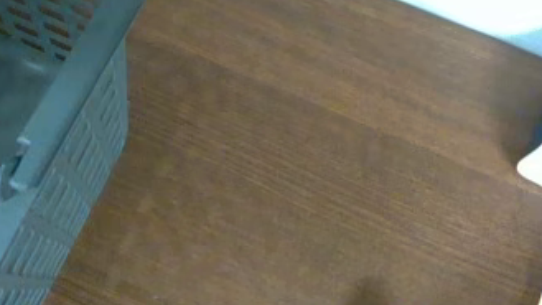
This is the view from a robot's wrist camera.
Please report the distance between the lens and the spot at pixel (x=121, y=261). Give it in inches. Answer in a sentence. In camera coordinates, the spot at pixel (x=121, y=261) has a depth of 19.1 inches.
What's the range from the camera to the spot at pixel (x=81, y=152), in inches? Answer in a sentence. The distance between the lens and the spot at pixel (x=81, y=152) is 13.1 inches.
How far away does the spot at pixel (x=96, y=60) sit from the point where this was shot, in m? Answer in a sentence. The z-distance from the camera to the spot at pixel (x=96, y=60) is 0.231 meters.
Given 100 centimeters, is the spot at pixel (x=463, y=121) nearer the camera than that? Yes
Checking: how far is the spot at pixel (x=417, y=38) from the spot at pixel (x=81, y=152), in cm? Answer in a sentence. The spot at pixel (x=417, y=38) and the spot at pixel (x=81, y=152) sit about 39.8 centimeters from each other.
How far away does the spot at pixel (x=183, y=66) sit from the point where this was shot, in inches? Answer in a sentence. The distance from the camera to the spot at pixel (x=183, y=66) is 21.7 inches.
